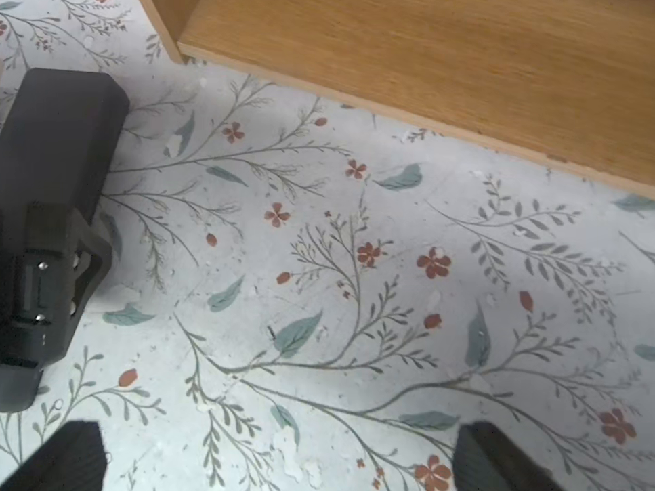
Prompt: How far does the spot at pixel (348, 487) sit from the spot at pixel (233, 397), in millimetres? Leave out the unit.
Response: 71

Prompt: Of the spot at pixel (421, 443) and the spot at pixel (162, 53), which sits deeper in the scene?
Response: spot at pixel (162, 53)

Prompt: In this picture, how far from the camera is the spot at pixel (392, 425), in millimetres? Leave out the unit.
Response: 247

